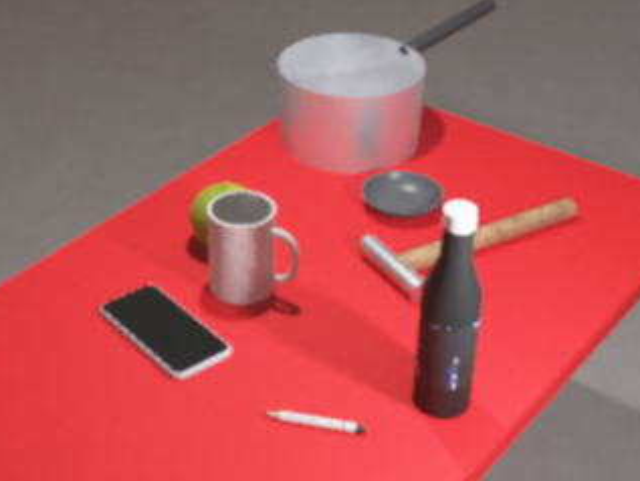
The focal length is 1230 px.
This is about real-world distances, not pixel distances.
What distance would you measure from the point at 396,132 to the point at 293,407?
0.505 m

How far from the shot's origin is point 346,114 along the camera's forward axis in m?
1.598

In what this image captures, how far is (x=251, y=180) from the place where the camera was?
5.339 feet

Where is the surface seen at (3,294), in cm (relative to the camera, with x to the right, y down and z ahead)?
(-36.3, 6.2, 140.5)

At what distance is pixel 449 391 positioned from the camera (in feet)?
4.041

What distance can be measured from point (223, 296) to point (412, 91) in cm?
41.1

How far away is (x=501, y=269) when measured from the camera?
147.4 centimetres

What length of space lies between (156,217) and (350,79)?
40.0 cm

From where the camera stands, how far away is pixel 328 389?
128.6 centimetres

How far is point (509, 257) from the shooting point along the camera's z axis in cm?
149.5

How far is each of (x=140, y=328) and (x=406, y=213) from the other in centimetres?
37.6

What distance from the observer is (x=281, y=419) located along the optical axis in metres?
1.239

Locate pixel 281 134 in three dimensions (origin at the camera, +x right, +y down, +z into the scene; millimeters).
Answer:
(-53, -146, 1693)

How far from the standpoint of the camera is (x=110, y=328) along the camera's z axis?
4.457ft

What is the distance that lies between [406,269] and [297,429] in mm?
271

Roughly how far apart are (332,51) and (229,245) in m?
0.497

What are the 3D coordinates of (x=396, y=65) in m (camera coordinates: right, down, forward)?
(0.108, -0.247, 1.743)

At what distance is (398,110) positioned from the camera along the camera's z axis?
1.618 meters
